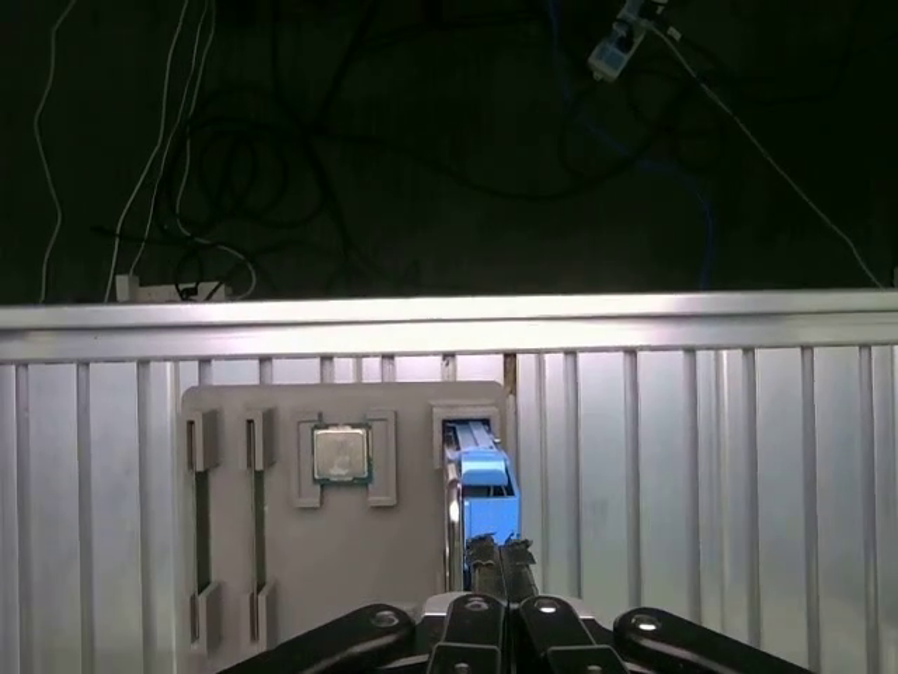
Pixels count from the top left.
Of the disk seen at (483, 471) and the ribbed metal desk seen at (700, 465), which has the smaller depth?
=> The disk is closer.
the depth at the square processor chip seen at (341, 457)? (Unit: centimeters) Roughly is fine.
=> Depth: 34 centimeters.
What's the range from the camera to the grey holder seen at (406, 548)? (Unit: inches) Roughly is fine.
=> 14 inches.
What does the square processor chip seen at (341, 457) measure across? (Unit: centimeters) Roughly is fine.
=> It's about 3 centimeters across.
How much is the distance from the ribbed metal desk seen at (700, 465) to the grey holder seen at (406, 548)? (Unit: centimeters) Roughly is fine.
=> Close to 20 centimeters.
